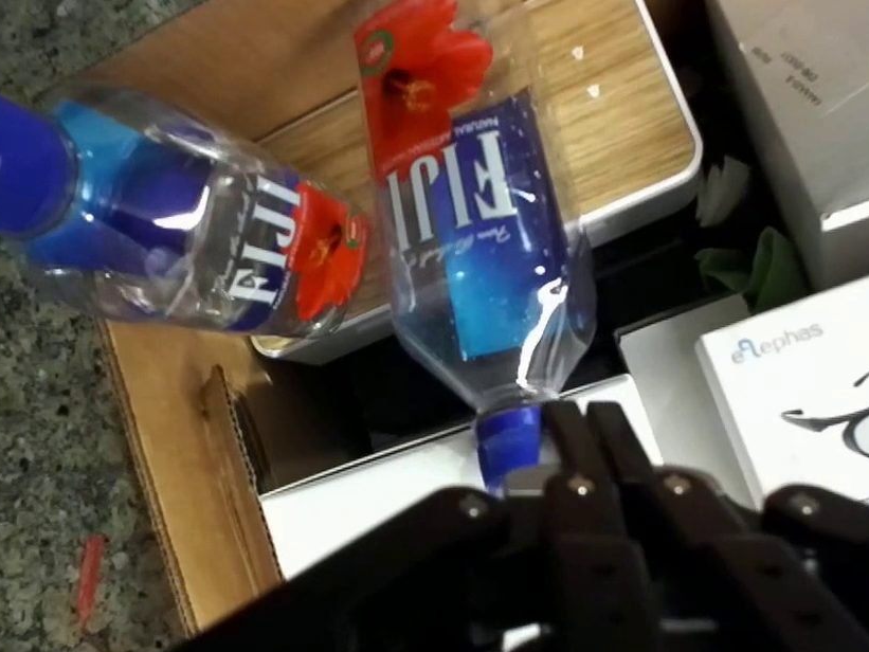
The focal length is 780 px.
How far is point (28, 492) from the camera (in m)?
0.425
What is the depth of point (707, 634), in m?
0.099
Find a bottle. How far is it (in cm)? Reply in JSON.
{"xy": [172, 231], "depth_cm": 20.8}
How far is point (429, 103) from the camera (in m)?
0.252
